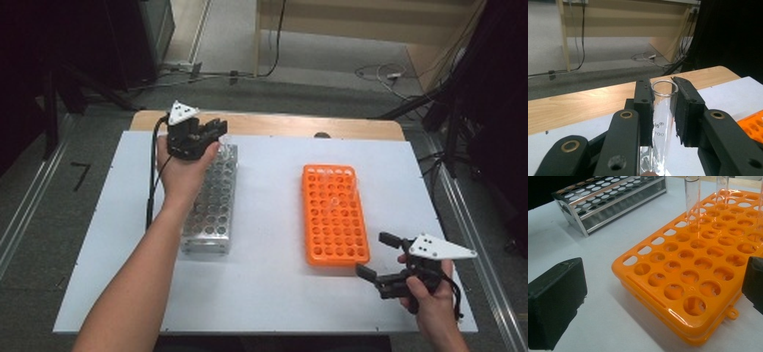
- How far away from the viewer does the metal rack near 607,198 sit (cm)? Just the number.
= 34.0
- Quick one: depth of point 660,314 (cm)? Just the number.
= 13.8
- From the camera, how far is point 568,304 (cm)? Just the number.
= 7.6
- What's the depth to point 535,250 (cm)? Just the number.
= 33.5
